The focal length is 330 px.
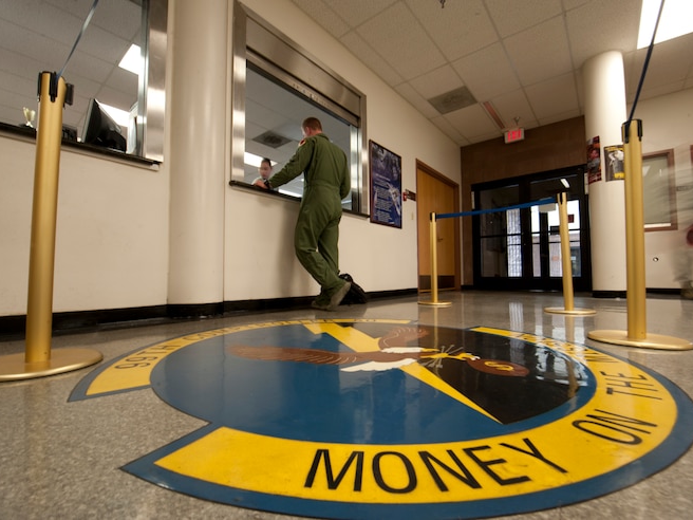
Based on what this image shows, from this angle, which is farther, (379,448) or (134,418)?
(134,418)

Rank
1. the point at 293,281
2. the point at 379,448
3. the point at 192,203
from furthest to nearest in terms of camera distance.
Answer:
the point at 293,281 > the point at 192,203 > the point at 379,448

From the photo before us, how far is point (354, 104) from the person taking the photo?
3.50 meters

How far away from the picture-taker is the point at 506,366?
2.92 ft

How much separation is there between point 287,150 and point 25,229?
204 inches

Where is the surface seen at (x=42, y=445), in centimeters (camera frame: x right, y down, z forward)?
(-47, 29, 52)

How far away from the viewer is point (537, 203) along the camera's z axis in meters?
2.31

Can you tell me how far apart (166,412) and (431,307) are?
2224mm

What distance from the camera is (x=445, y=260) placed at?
5.37 meters

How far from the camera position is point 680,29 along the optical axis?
3196 mm

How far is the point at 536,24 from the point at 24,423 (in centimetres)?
431

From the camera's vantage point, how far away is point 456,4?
2.89 meters

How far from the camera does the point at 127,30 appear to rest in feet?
10.5

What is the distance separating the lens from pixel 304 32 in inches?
117

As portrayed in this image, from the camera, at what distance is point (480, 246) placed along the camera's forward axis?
5.68 m

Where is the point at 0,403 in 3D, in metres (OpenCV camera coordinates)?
(-0.72, 0.30, 0.70)

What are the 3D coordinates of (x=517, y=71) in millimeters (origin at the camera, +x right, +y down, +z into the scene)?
(1998, -2202, 3797)

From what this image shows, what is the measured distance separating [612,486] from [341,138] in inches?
227

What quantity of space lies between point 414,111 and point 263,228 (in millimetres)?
3215

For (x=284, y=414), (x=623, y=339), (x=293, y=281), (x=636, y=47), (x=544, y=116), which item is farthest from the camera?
(x=544, y=116)

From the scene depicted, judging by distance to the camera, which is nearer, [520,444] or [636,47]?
[520,444]

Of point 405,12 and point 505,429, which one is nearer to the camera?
point 505,429

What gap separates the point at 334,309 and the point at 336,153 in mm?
1244
